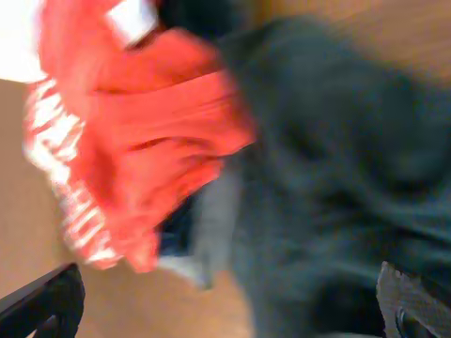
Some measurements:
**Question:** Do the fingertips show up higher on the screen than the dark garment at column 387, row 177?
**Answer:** no

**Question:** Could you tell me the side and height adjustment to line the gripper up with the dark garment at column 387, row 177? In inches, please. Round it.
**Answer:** right 3 inches, then up 0 inches

